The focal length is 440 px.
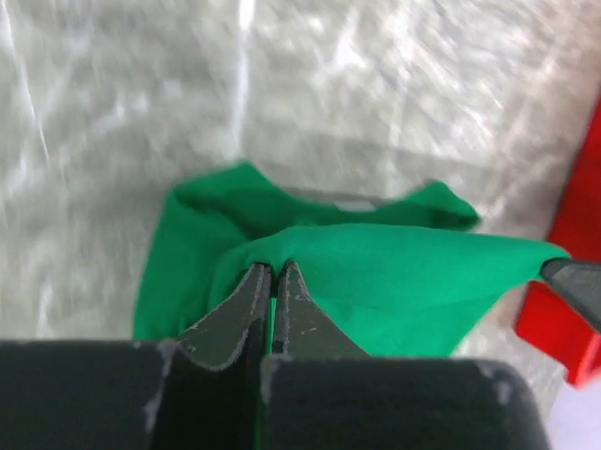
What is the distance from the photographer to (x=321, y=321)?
0.301 ft

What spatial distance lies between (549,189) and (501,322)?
14.6 centimetres

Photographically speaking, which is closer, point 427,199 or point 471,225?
point 427,199

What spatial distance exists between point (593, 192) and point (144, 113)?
420 millimetres

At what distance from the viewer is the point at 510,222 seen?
0.40 metres

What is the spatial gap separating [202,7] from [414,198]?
18.5cm

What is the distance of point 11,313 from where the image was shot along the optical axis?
0.18m

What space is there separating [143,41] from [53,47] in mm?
32

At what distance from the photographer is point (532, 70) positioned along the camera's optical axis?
0.34 metres

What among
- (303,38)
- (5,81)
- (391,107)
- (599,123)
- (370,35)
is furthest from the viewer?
(599,123)

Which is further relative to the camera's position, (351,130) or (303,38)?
(351,130)

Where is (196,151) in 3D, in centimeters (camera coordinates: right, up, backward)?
(-4.8, 3.4, -19.9)

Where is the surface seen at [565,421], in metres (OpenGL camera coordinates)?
(0.423, -0.314, -0.694)

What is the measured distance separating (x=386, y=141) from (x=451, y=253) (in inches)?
3.24

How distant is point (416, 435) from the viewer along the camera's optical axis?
0.03 meters

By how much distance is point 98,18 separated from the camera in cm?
15.9

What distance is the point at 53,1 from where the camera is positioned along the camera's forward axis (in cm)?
14.9

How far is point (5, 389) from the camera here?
1.25 inches

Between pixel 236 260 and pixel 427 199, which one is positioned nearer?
pixel 236 260

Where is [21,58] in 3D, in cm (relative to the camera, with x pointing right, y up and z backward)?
(-9.8, 5.9, -15.0)

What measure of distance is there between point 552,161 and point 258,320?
1.335 feet

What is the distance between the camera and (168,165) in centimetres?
19.4

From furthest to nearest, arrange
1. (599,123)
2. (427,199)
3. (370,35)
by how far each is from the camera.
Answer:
(599,123) → (427,199) → (370,35)
